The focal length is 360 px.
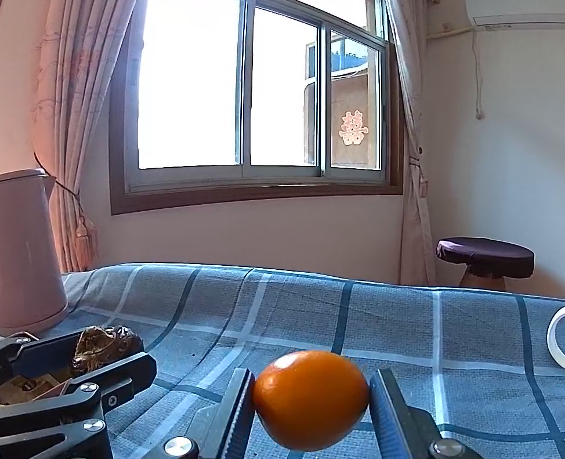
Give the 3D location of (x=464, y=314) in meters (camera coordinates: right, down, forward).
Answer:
(0.198, 0.087, 0.342)

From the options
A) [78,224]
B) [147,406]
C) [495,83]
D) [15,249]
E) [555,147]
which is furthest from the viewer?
[495,83]

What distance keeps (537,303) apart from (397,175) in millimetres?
2088

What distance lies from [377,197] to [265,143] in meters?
0.839

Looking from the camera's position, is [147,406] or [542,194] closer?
[147,406]

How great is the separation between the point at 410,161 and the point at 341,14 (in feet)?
3.670

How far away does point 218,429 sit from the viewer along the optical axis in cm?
7.9

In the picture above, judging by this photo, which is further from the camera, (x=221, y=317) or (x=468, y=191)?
(x=468, y=191)

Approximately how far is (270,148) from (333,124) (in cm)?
50.6

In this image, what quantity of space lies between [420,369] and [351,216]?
173.7 cm

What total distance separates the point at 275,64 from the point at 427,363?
5.635ft

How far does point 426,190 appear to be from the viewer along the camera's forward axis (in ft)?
7.685

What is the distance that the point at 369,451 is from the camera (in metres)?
0.207

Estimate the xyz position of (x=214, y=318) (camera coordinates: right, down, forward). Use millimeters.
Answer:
(-83, 105, 417)

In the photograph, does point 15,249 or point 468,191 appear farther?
point 468,191

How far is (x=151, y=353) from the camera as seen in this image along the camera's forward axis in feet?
1.195

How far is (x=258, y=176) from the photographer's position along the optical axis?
1658 mm

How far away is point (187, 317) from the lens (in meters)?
0.427

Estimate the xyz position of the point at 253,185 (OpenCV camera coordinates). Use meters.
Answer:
(-0.129, -0.195, 1.561)

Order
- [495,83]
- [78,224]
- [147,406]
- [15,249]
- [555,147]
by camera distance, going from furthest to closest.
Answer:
[495,83] → [555,147] → [78,224] → [15,249] → [147,406]

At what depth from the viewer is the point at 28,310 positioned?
0.405 metres

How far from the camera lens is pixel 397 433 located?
0.241 ft

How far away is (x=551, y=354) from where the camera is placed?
0.279 metres
